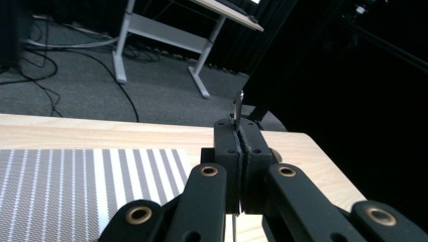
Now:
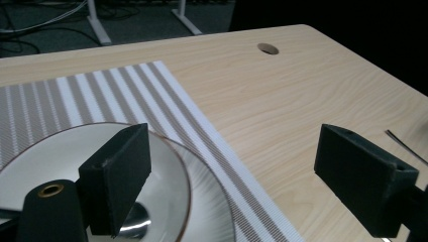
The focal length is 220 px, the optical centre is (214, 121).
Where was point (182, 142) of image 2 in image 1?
out of view
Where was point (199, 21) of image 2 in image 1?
[209, 83]
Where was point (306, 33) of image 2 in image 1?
[306, 144]
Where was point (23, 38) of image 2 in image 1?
[48, 54]
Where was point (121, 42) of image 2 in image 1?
[135, 83]
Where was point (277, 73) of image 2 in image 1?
hidden
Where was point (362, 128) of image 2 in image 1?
out of view
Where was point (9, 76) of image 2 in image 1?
[55, 138]
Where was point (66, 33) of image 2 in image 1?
[88, 60]
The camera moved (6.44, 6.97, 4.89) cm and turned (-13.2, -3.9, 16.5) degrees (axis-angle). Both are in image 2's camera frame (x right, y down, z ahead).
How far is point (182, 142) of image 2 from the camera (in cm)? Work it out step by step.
Same point in image 1: out of view, so can't triangulate
Depth by eye ≈ 26.2 cm
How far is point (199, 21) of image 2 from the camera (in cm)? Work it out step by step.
Same point in image 1: (209, 83)
Lens distortion: small
Corrected for the turn = (209, 83) rotated by (13.2, 3.9, -16.5) degrees = (205, 29)
Shift in y = 29 - 21 = 8 px, too small to triangulate
Depth by eye ≈ 210.2 cm
